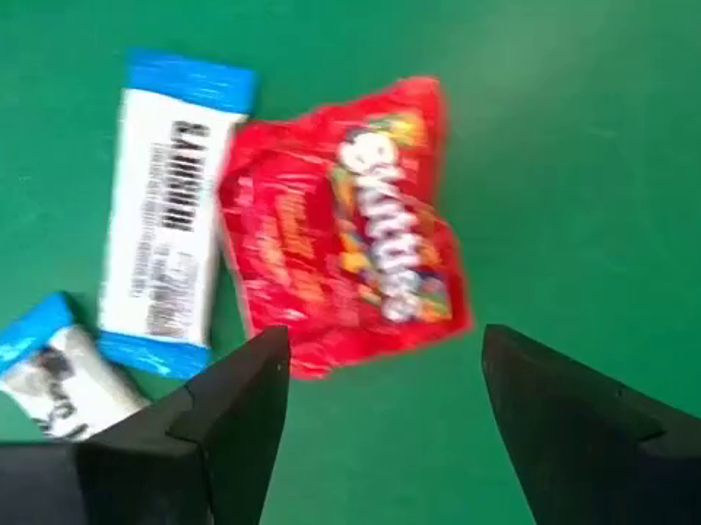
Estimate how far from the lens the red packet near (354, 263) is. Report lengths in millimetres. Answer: 140 mm
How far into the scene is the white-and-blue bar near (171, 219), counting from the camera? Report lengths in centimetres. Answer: 13.5 cm
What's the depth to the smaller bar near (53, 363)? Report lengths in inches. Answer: 5.5 in
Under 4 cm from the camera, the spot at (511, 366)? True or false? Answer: false
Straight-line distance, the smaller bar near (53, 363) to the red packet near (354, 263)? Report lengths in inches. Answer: 3.7 in
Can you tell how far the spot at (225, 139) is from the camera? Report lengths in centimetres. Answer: 13.3 cm
